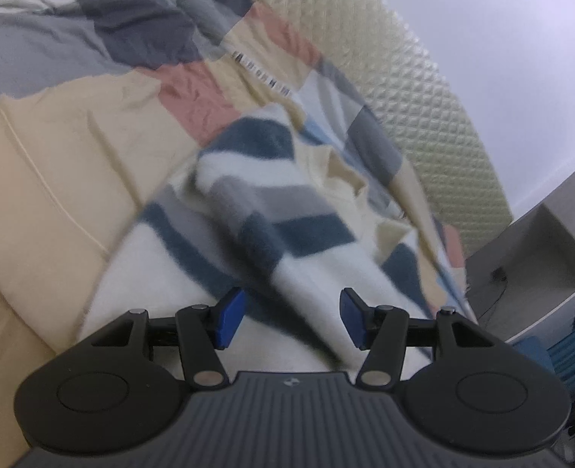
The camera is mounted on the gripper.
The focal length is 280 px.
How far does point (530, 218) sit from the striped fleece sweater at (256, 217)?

I'd say 177.1 cm.

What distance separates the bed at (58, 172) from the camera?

Looks like 13.8 cm.

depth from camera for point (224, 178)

About 19.4 cm from the camera.

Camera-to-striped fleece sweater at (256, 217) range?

Roughly 19.8 cm from the viewpoint.

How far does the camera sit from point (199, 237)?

I'd say 19.4 cm.

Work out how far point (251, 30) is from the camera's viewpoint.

The depth is 55.7 cm.

